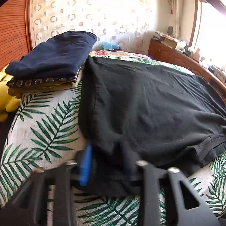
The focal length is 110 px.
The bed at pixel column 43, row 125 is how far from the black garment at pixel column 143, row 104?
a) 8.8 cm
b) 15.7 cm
b) 15.7 cm
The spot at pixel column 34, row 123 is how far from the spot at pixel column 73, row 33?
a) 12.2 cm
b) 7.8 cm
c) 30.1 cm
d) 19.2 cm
c) 30.1 cm
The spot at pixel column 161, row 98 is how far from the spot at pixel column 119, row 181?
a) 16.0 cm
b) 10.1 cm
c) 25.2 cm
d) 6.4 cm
a) 16.0 cm
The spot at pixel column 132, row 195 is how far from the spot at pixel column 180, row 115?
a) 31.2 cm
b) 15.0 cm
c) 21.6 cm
b) 15.0 cm
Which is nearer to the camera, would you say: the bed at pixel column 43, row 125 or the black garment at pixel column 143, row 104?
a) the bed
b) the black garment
a) the bed
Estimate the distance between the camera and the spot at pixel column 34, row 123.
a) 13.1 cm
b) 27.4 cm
a) 13.1 cm
